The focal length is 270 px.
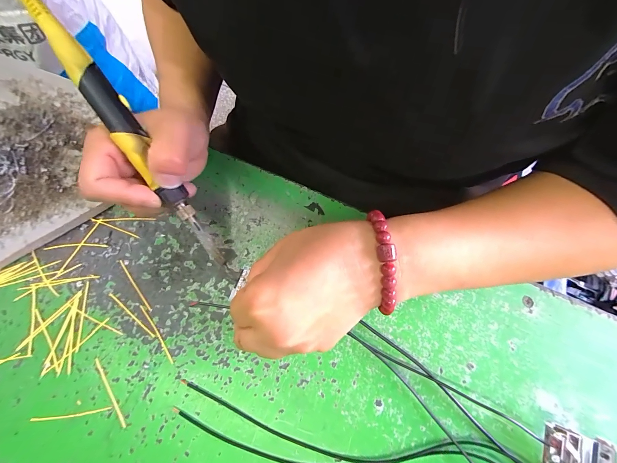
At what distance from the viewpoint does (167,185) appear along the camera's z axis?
18.0cm

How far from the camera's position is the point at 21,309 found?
21.1cm

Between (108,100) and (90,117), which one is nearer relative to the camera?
(108,100)

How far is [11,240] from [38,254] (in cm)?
2.1

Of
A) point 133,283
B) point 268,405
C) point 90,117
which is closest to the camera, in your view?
point 268,405

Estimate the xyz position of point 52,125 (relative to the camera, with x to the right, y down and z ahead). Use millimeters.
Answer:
(-247, -102, 258)

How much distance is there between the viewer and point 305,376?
20.0cm

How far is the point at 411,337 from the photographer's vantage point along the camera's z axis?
0.213 m

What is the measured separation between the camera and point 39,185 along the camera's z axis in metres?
0.237

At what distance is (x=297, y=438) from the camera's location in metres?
0.186

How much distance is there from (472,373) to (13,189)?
0.408 meters

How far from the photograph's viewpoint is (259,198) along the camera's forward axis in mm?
254

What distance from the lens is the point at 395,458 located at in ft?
0.603

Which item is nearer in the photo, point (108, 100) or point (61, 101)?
point (108, 100)

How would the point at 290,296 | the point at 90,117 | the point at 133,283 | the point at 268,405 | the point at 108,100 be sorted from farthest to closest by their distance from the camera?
the point at 90,117 > the point at 133,283 > the point at 268,405 > the point at 108,100 > the point at 290,296

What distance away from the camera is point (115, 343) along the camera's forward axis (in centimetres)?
20.4

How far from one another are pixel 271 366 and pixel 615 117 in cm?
25.6

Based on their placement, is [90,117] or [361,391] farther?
[90,117]

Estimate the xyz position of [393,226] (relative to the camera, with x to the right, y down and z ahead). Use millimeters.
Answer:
(51, -3, 162)

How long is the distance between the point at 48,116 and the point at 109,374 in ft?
0.820

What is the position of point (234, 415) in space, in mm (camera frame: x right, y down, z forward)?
(-52, 130, 189)

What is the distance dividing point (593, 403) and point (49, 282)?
0.432m
